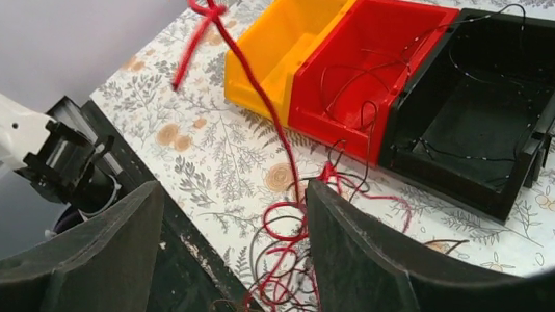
the black open-topped plastic bin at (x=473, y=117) along-axis offset from the jaw tips: 20.7 cm.
lateral gap from the jaws to the black open-topped plastic bin: Right 24.5 cm.
